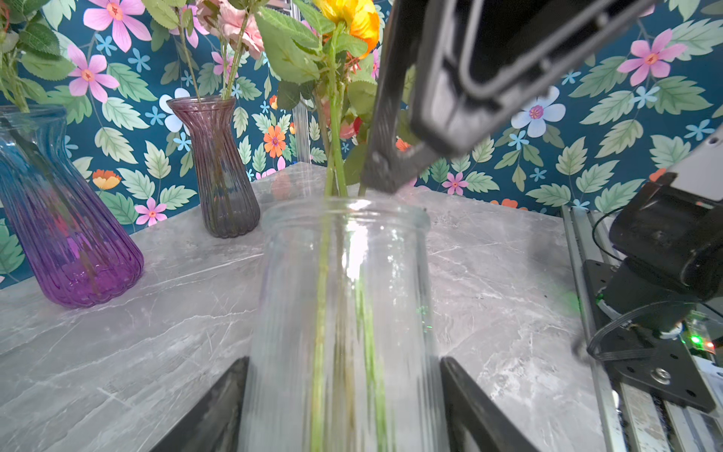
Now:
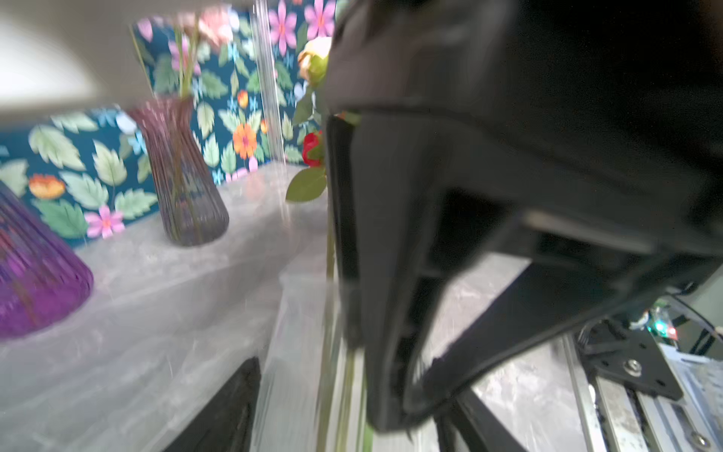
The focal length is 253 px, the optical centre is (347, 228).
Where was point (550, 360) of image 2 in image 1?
[572, 362]
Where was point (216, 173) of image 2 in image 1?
[248, 171]
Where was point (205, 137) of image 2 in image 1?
[239, 138]
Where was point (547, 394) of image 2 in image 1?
[567, 395]
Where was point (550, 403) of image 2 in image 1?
[570, 404]
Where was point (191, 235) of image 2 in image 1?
[227, 227]
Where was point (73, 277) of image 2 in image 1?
[128, 258]
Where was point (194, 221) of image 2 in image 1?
[230, 214]
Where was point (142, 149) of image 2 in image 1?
[185, 148]
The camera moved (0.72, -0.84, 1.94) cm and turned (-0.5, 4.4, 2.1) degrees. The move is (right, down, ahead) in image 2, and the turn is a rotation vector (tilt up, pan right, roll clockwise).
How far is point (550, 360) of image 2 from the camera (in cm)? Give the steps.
In image 1: (572, 362)
Lens distortion: small, but non-square pixels can throw off triangulation
Depth ≈ 27.0 cm
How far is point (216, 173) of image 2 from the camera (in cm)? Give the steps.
In image 1: (248, 171)
Lens distortion: small
Corrected for the turn = (248, 171) rotated by (0.5, -4.4, -2.1) degrees = (222, 171)
Parallax in x = 222 - 216 = 6 px, too small to triangulate
Depth ≈ 66.2 cm
